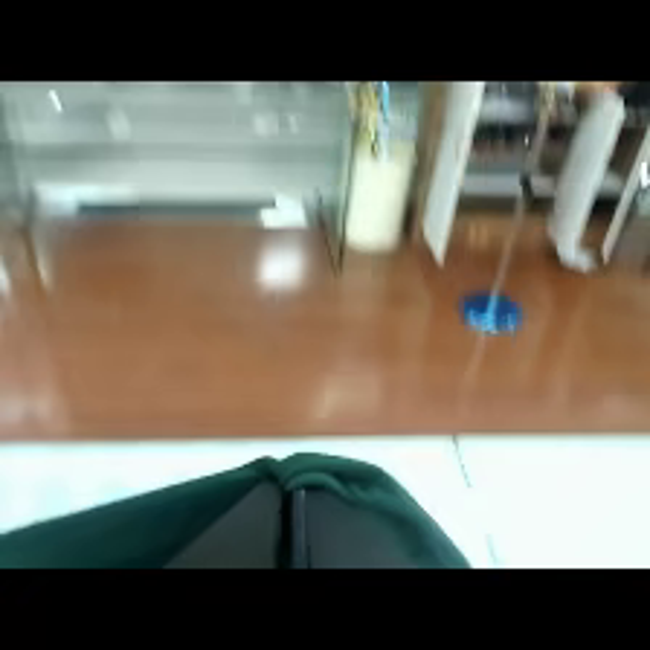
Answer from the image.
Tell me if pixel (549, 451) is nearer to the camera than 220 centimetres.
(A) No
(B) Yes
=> (B)
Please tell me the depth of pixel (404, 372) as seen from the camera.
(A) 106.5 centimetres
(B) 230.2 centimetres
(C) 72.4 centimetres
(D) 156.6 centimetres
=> (A)
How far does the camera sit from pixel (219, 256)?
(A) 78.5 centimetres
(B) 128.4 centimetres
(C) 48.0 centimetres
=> (B)
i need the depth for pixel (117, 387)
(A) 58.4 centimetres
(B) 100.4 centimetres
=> (B)
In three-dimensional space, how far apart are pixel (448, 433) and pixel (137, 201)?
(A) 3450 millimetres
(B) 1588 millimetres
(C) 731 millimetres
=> (C)
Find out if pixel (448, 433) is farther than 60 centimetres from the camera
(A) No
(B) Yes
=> (B)
